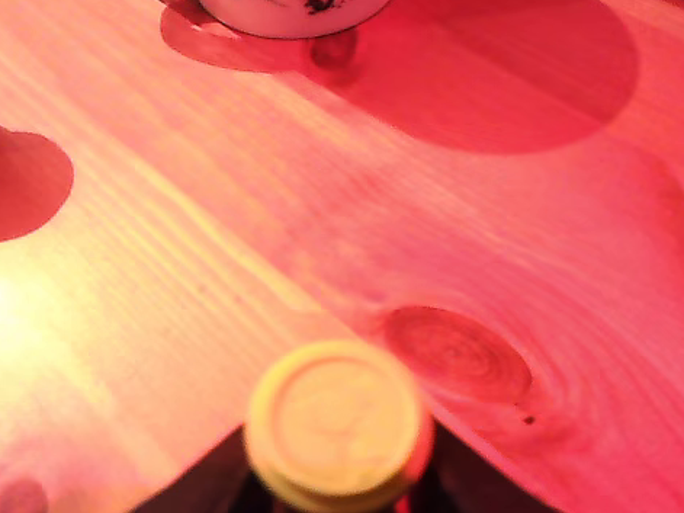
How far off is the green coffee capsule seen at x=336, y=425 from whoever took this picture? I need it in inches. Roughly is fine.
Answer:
The z-distance from the camera to the green coffee capsule seen at x=336, y=425 is 4 inches.
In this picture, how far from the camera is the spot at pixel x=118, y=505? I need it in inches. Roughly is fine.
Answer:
As far as I can tell, the spot at pixel x=118, y=505 is 5 inches from the camera.
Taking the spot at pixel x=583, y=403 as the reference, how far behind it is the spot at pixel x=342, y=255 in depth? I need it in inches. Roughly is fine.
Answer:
The difference in camera distance, the spot at pixel x=342, y=255 minus the spot at pixel x=583, y=403, is 1 inch.
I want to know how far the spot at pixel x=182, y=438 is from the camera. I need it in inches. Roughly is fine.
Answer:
In camera coordinates, the spot at pixel x=182, y=438 has a depth of 6 inches.
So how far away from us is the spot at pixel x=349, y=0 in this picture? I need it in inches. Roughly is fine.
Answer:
The estimated depth of the spot at pixel x=349, y=0 from the camera is 8 inches.
